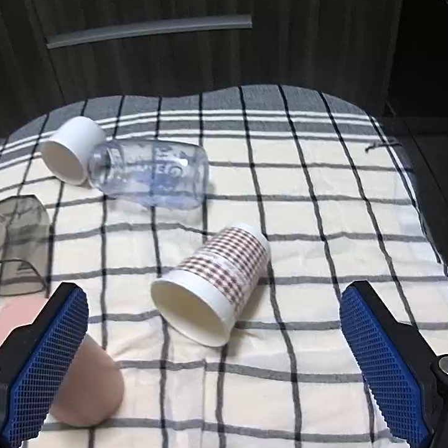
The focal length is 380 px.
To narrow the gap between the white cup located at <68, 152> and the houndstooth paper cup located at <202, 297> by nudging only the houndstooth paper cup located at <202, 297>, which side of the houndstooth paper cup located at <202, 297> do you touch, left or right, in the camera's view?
right

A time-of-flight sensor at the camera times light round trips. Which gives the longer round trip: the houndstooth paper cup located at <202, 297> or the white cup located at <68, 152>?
the white cup

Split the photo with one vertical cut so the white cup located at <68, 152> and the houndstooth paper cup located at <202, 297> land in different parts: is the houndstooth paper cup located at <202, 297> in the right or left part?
right

